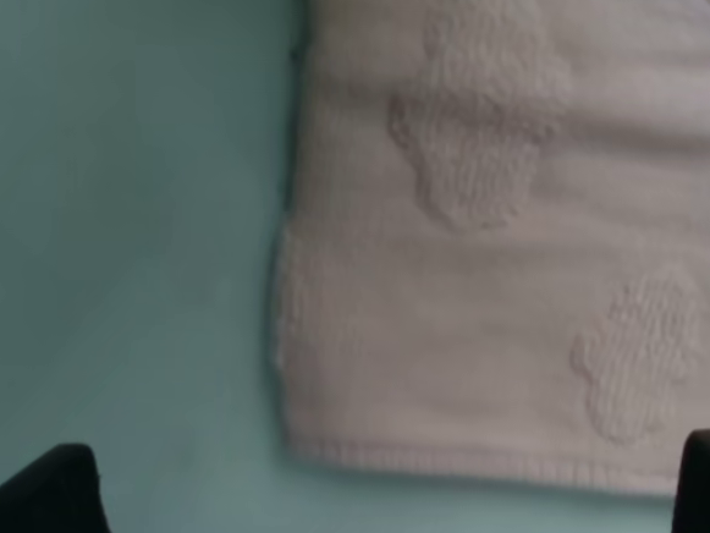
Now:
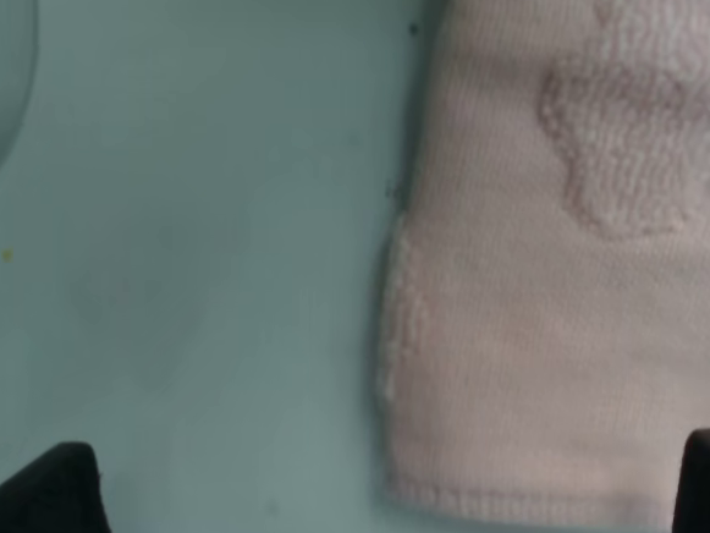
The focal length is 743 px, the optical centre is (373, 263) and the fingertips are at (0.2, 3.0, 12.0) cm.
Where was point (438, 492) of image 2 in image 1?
[322, 445]
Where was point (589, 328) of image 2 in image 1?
[444, 305]
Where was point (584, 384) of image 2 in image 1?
[443, 352]
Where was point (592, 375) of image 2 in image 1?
[449, 345]
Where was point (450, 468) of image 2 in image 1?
[332, 425]
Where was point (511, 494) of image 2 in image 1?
[383, 445]
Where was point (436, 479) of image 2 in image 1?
[321, 434]
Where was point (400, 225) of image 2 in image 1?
[284, 220]
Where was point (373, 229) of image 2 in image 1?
[264, 220]
